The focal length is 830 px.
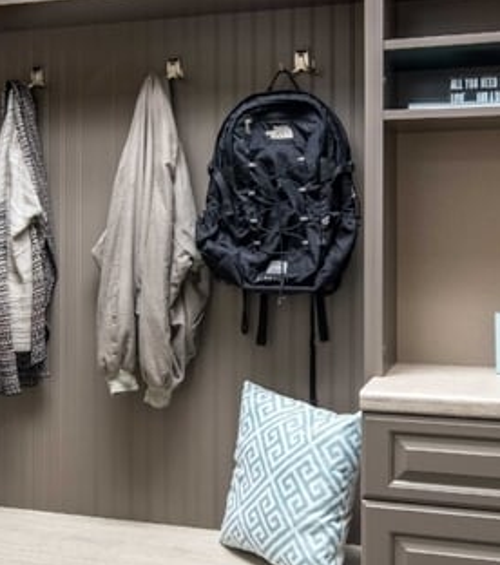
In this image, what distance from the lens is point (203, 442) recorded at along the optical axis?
236cm

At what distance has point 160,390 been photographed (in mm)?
2297

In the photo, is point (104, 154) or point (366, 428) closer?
point (366, 428)

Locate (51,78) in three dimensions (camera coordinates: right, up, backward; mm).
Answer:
(-594, 610, -2517)

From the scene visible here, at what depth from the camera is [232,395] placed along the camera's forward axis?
2333 mm

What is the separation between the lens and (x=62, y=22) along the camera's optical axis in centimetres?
245

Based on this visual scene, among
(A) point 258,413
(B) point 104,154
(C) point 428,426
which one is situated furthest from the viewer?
(B) point 104,154

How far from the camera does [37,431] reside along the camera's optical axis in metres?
2.54

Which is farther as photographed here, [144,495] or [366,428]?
[144,495]

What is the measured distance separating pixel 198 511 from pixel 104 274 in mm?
729

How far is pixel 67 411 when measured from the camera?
251 centimetres

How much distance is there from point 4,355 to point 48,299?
0.69 ft

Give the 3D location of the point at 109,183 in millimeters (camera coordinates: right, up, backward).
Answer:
(-412, 289, -2457)

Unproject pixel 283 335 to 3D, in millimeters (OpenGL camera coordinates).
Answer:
(95, -150, -2292)

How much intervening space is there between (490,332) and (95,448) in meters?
1.20

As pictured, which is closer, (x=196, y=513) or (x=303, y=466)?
(x=303, y=466)

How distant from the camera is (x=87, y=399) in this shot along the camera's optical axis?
2.49 metres

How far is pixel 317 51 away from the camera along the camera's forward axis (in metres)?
2.24

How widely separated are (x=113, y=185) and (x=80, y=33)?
1.56ft

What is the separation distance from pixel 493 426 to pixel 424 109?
74cm

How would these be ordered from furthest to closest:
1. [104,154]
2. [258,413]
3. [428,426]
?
[104,154] → [258,413] → [428,426]

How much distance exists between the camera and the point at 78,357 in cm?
250

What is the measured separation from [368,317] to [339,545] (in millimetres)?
540
